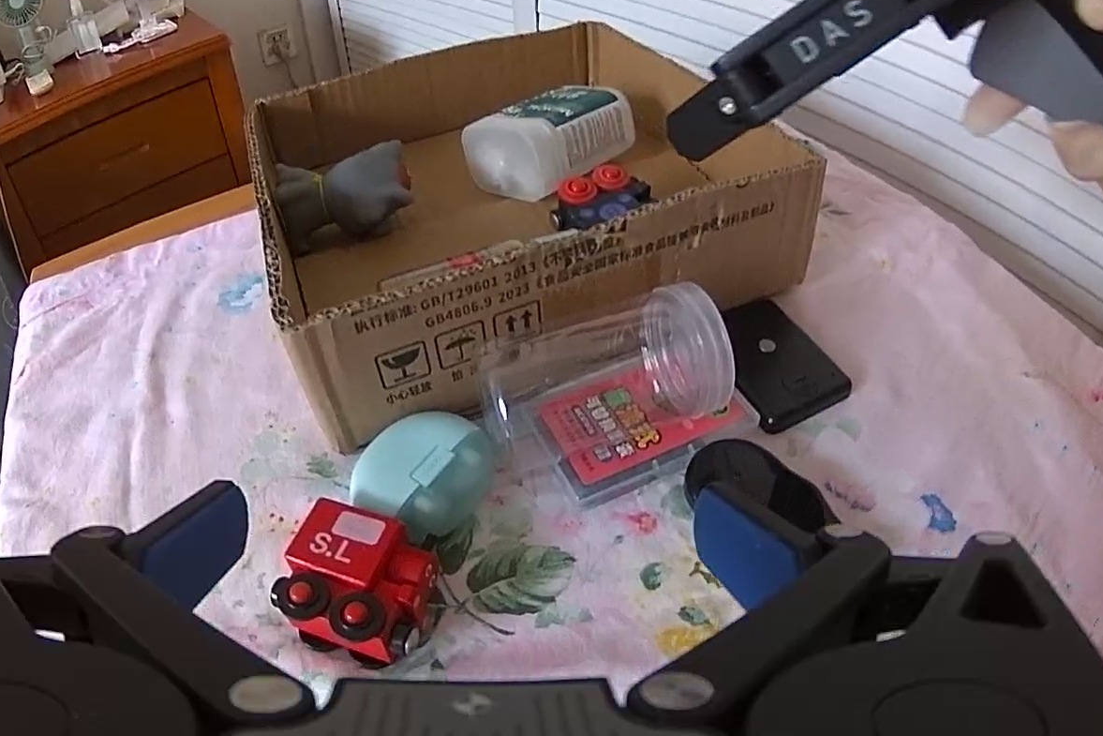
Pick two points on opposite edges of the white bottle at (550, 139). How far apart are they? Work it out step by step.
Physical size ≈ 10.3 cm
Endpoints: (472, 176), (629, 103)
Size in pixels = sqrt((629 - 472)^2 + (176 - 103)^2) = 173 px
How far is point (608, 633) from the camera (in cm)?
22.2
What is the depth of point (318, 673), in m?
0.218
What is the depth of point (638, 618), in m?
0.225
